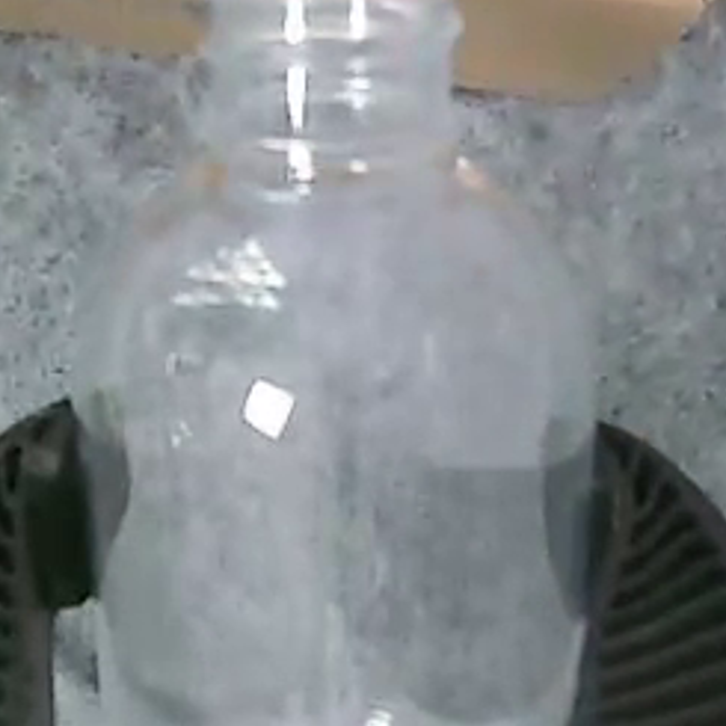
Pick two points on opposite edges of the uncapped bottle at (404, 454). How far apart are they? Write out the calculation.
Physical size ≈ 4.6 cm
Opposite edges: (90, 454), (591, 454)
Apparent size = 591 − 90 = 501 px
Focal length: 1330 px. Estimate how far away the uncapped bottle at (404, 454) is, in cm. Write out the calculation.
Depth = focal length × physical size / apparent size = 1330 × 4.6 / 501 = 12.2 cm
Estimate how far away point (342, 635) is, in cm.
11.9
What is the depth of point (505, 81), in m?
0.210
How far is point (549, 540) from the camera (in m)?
0.120
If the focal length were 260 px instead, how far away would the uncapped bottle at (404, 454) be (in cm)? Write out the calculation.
Depth = focal length × physical size / apparent size = 260 × 4.6 / 501 = 2.4 cm
